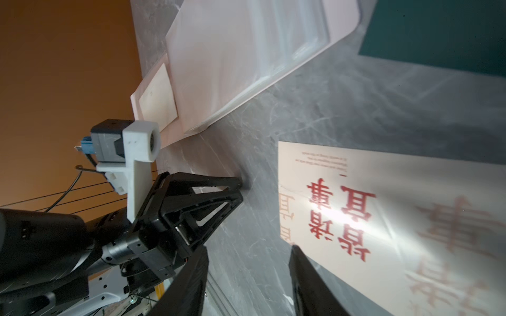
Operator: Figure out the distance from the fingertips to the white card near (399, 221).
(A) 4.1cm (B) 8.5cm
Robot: (B) 8.5cm
